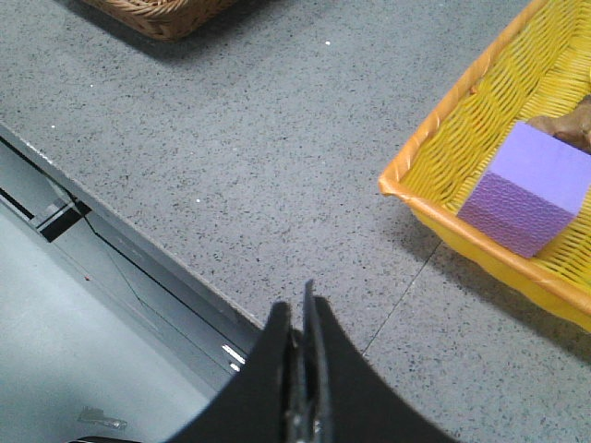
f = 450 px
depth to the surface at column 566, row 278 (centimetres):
33
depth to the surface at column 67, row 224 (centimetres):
63
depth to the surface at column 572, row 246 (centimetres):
34
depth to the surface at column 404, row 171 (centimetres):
31
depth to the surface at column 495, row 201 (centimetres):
31
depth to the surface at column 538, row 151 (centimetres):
31
